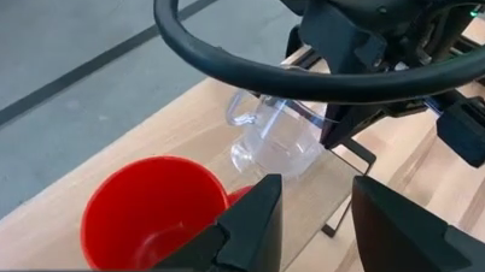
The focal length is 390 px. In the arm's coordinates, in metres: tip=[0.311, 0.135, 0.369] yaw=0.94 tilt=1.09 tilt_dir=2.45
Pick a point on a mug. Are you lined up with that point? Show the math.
Mug: at (151, 228)
Where the gripper would land, going straight down: below the picture
Gap right in the picture ≈ -0.086 m
Gap up in the picture ≈ 0.076 m
Picture right, in the arm's axes = (cos(yaw), sin(yaw)) = (cos(0.94), sin(0.94)) = (0.590, 0.808)
Picture up, in the arm's axes = (-sin(yaw), cos(yaw)) = (-0.808, 0.590)
Move = gap right * picture right + gap up * picture up = -0.086 * (0.590, 0.808) + 0.076 * (-0.808, 0.590) = (-0.112, -0.025) m
Target = tip + move = (0.311, 0.135) + (-0.112, -0.025) = (0.199, 0.110) m
Distance to move = sqrt((-0.112)^2 + (-0.025)^2) = 0.115 m
Lined up (within 0.02 m)? 0.115 >= 0.02, so no
